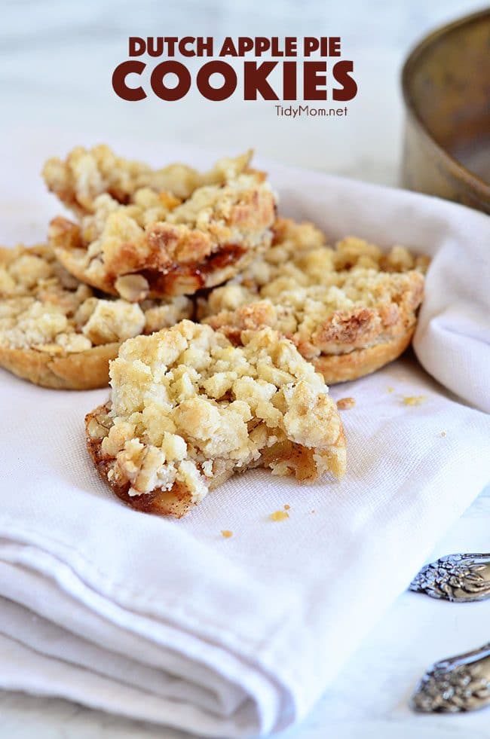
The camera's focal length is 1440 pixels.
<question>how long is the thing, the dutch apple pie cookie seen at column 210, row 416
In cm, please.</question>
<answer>7.0 cm</answer>
